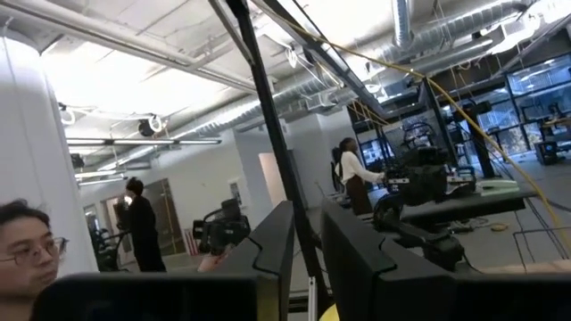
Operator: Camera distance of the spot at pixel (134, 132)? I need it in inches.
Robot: 195.5 inches.
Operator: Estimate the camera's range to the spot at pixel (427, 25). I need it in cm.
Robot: 416.0 centimetres.
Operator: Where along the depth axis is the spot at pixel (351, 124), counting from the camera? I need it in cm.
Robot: 533.5 centimetres.
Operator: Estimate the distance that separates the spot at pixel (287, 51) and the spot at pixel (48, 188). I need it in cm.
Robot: 317.3 centimetres.
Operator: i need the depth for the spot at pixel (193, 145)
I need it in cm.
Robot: 547.6 centimetres.
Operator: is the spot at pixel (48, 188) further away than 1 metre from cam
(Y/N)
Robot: Y.
